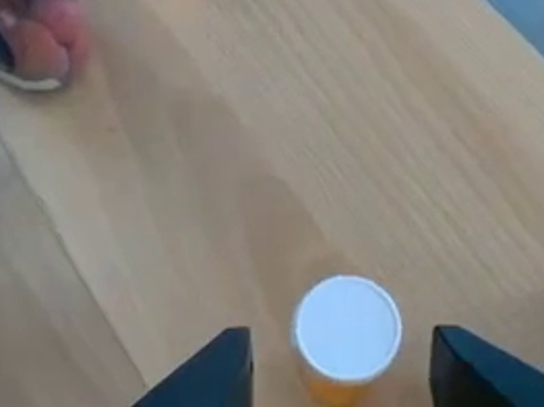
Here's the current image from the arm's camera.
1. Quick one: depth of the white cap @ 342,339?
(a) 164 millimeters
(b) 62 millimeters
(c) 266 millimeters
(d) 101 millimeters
a
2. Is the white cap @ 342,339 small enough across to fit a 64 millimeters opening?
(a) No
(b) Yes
b
